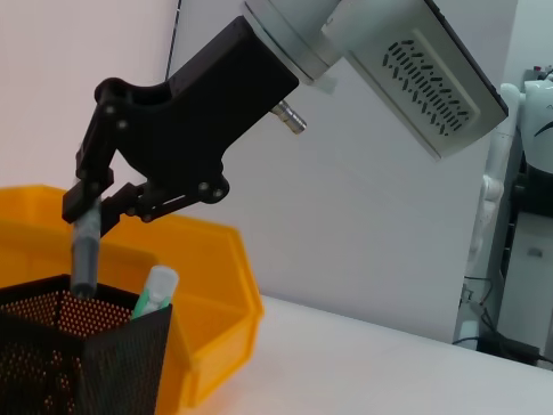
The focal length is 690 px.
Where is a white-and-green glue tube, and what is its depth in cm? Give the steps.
Position in the image: (154, 293)
Edge pixels: (148, 314), (168, 267)
Size in pixels = √((168 - 148)² + (314 - 267)²) = 51 px
Actual size ≈ 2.5 cm
Depth = focal length · actual size / size in pixels = 690 · 2.5 / 51 = 33.8 cm
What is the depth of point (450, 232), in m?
0.792
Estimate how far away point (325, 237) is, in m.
0.822
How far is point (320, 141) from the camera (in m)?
0.824
